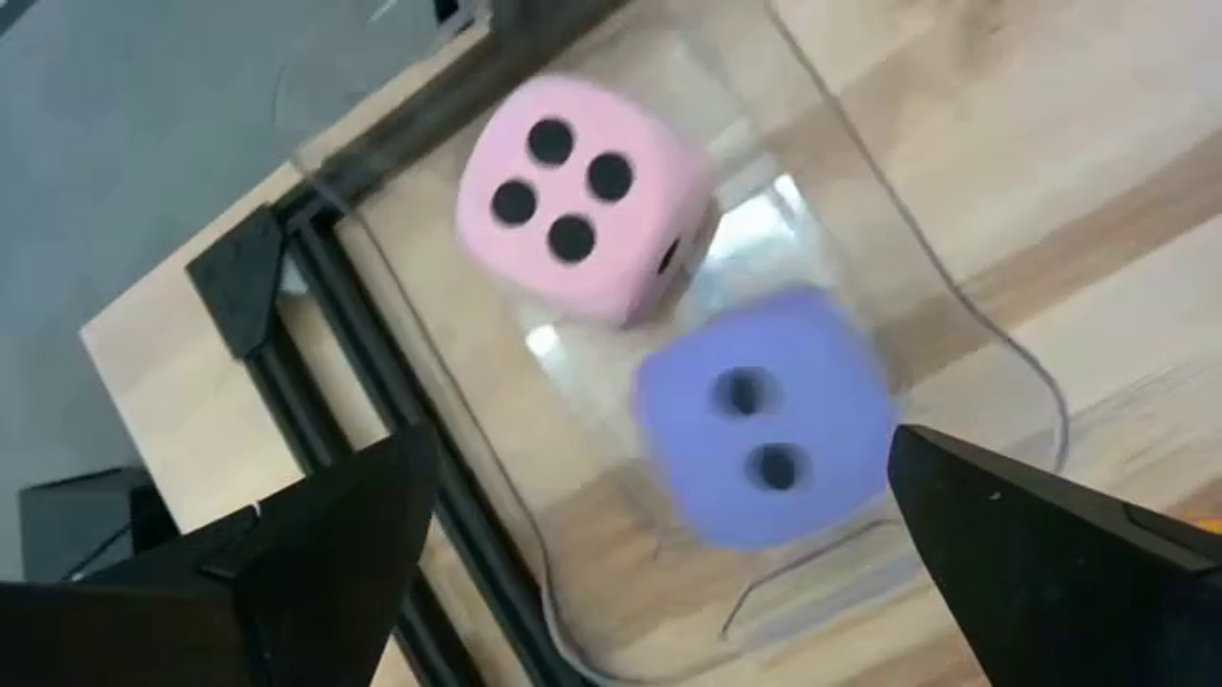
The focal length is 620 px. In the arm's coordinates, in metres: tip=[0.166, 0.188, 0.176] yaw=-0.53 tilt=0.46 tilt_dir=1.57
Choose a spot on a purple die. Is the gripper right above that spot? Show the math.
Purple die: at (764, 420)
Going straight down, the gripper lands at: (720, 418)
Error right in the picture ≈ 0.014 m
Error up in the picture ≈ -0.001 m
Picture right, in the arm's axes = (cos(yaw), sin(yaw)) = (cos(-0.53), sin(-0.53)) = (0.863, -0.506)
Picture up, in the arm's axes = (-sin(yaw), cos(yaw)) = (0.506, 0.863)
Move = error right × picture right + error up × picture up = 0.014 × (0.863, -0.506) + (-0.001) × (0.506, 0.863) = (0.012, -0.008) m
Goal = tip + move = (0.166, 0.188) + (0.012, -0.008) = (0.178, 0.180) m
Distance to move = √(0.012² + (-0.008)²) = 0.014 m
Lined up (within 0.02 m)? 0.014 < 0.02, so yes
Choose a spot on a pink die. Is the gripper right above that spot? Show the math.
Pink die: at (583, 174)
Going straight down, the gripper lands at: (720, 418)
Error right in the picture ≈ -0.045 m
Error up in the picture ≈ 0.085 m
Picture right, in the arm's axes = (cos(yaw), sin(yaw)) = (cos(-0.53), sin(-0.53)) = (0.863, -0.506)
Picture up, in the arm's axes = (-sin(yaw), cos(yaw)) = (0.506, 0.863)
Move = error right × picture right + error up × picture up = -0.045 × (0.863, -0.506) + 0.085 × (0.506, 0.863) = (0.004, 0.096) m
Goal = tip + move = (0.166, 0.188) + (0.004, 0.096) = (0.170, 0.284) m
Distance to move = √(0.004² + 0.096²) = 0.096 m
Lined up (within 0.02 m)? 0.096 ≥ 0.02, so no
